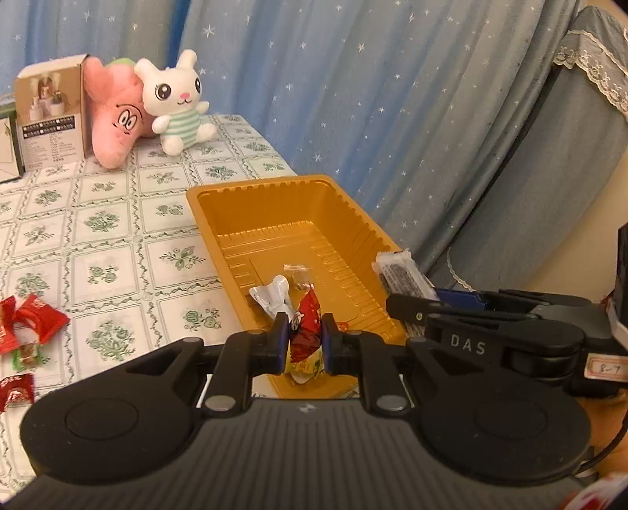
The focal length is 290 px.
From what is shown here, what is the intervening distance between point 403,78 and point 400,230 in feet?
2.05

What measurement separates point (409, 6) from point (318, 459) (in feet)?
3.01

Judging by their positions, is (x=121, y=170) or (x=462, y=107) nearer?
(x=121, y=170)

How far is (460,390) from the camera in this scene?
59 mm

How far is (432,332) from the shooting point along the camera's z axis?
0.472ft

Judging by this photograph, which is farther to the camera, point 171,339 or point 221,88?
point 221,88

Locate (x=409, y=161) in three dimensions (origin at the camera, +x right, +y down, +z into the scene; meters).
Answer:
(0.385, -0.322, 1.016)

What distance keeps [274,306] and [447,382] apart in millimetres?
238

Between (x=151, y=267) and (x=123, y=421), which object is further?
(x=151, y=267)

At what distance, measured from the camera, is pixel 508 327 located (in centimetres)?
11.1

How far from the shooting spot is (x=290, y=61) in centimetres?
66.3

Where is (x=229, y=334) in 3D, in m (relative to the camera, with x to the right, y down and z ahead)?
(-0.077, 0.085, 0.276)

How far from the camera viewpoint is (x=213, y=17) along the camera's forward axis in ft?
1.56

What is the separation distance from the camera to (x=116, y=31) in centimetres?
43.4

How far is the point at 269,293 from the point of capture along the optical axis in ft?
0.97

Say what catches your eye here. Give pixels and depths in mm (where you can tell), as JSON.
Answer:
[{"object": "white wrapped snack", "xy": [272, 295], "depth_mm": 296}, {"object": "white rabbit plush", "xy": [176, 102], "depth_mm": 415}, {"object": "orange tray", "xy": [271, 200], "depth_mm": 387}, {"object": "small clear wrapper", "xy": [296, 274]}, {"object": "patterned tablecloth", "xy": [106, 219], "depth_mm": 323}, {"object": "pink plush", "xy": [114, 114], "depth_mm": 385}]

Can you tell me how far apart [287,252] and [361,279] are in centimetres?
10.3

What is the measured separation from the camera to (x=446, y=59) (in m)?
0.72
